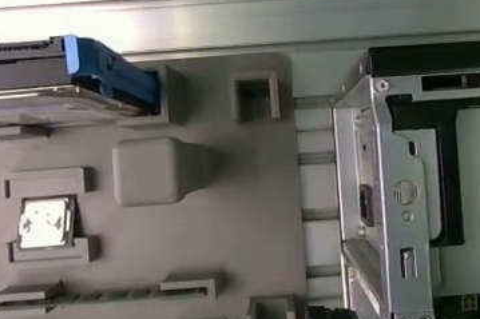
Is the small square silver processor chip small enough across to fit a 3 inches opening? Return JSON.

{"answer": true}

